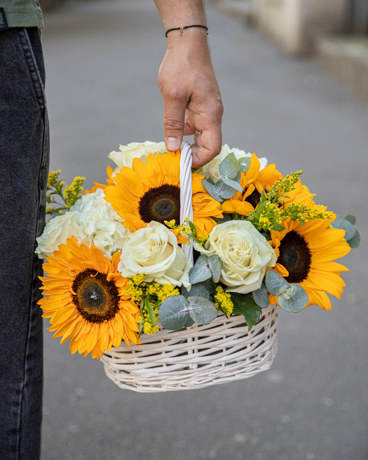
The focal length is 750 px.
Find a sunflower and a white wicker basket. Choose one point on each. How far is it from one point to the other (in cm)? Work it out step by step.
Sunflower: at (88, 299), depth: about 106.4 cm
White wicker basket: at (195, 341), depth: about 108.2 cm
Gap across the image: about 16.5 cm
Depth gap = 108.2 - 106.4 = 1.8 cm
Total distance = sqrt(gap across the image^2 + depth gap^2) = sqrt(16.5^2 + 1.8^2) = 16.6 cm
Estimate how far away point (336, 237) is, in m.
1.111
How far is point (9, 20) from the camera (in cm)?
101.1
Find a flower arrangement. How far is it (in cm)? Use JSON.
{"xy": [151, 263], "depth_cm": 103.6}
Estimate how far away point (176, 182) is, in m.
1.098
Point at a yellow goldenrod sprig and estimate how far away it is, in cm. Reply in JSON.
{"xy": [149, 300], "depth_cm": 105.3}
